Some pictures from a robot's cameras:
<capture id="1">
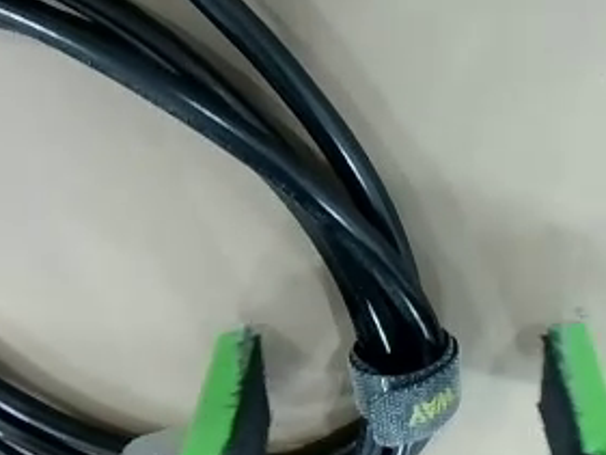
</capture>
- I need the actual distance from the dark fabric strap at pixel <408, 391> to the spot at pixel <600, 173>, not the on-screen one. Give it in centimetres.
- 5.4 cm.
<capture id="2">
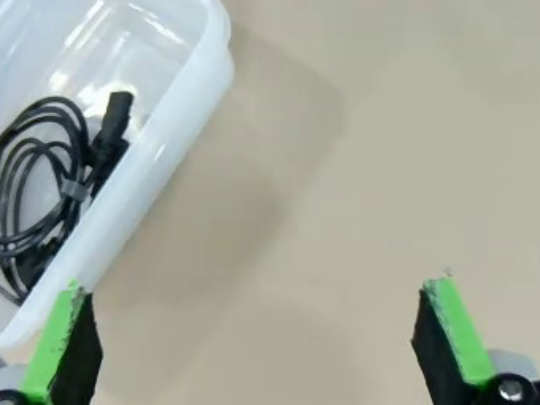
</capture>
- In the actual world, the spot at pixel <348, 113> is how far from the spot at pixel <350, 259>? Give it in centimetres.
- 12.2 cm.
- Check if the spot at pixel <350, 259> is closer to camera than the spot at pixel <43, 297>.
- No.
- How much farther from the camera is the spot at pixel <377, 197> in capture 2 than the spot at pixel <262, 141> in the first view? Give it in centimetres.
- 33.7 cm.
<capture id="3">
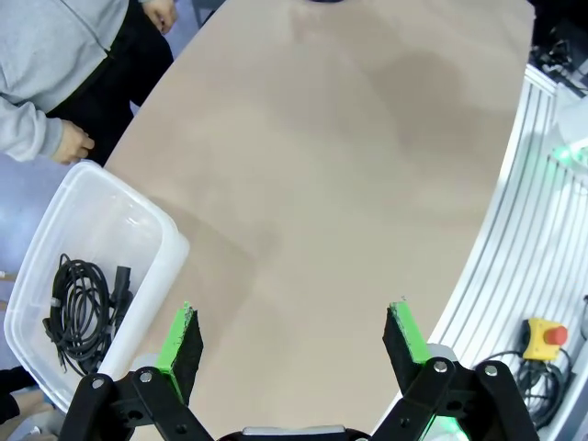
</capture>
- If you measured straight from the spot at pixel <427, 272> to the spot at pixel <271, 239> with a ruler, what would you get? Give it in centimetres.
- 22.9 cm.
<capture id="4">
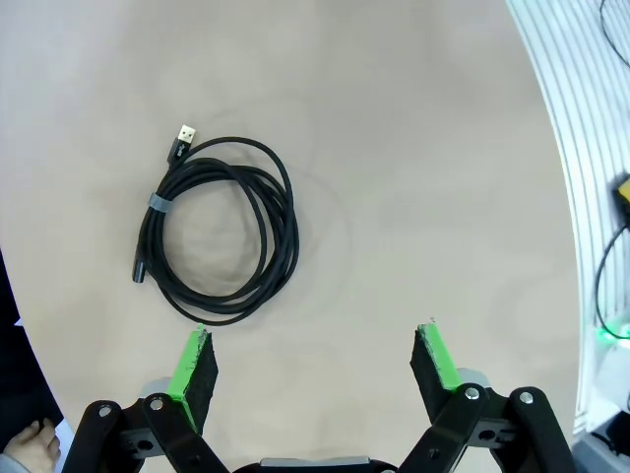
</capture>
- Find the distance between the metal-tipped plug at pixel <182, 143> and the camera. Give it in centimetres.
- 27.6 cm.
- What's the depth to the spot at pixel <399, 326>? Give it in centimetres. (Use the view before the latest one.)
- 11.5 cm.
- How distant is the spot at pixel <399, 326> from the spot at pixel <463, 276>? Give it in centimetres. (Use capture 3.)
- 54.5 cm.
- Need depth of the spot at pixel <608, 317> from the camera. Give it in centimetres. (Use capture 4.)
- 45.9 cm.
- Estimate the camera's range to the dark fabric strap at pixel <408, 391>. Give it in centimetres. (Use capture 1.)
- 13.8 cm.
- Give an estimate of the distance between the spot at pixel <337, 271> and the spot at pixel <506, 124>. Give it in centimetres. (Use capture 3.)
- 38.5 cm.
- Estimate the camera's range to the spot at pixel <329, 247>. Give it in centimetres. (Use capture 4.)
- 29.4 cm.
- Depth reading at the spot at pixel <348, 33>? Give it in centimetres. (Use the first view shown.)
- 13.1 cm.
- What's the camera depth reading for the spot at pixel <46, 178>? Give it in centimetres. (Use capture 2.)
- 51.6 cm.
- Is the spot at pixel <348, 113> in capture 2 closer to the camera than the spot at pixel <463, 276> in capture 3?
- Yes.
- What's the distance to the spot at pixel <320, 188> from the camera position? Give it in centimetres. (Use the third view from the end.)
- 47.6 cm.
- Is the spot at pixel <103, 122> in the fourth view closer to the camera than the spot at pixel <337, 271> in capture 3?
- Yes.
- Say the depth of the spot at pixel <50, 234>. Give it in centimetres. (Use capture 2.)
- 45.4 cm.
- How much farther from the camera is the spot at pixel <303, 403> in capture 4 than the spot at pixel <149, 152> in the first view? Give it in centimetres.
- 16.7 cm.
